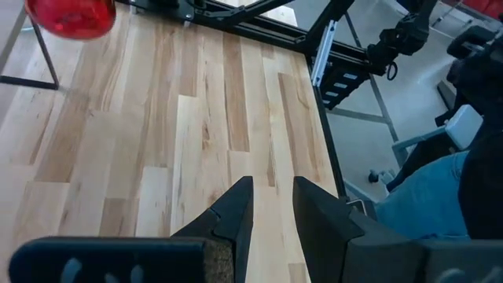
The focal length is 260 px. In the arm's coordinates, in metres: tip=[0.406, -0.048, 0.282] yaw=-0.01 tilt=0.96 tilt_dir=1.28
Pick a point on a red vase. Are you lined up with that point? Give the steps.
Red vase: pixel (75, 19)
Where the gripper would land if lowered vertically: (182, 264)
Error right in the image ≈ -0.144 m
Error up in the image ≈ 0.168 m
Image right, in the arm's axes = (cos(yaw), sin(yaw)) = (cos(-0.01), sin(-0.01)) = (1.000, -0.010)
Image up, in the arm's axes = (-sin(yaw), cos(yaw)) = (0.010, 1.000)
Move = error right * image right + error up * image up = -0.144 * (1.000, -0.010) + 0.168 * (0.010, 1.000) = (-0.142, 0.169) m
Goal = tip + move = (0.406, -0.048) + (-0.142, 0.169) = (0.264, 0.121) m
Distance to move = sqrt((-0.142)^2 + 0.169^2) = 0.221 m
Lined up (within 0.02 m)? 0.221 >= 0.02, so no
